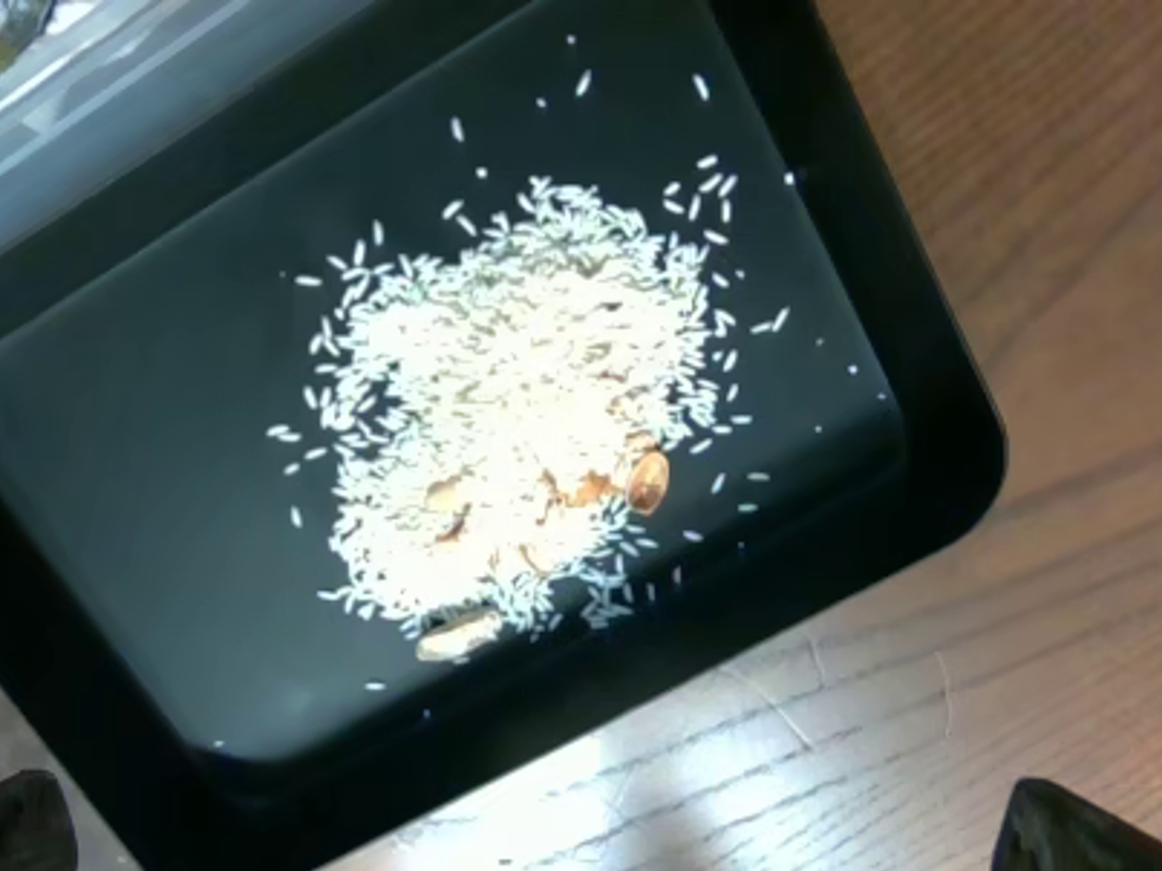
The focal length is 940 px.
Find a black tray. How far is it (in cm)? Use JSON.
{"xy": [47, 419], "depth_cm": 27.7}
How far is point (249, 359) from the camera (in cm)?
27.2
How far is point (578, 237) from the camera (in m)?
0.262
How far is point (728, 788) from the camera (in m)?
0.312
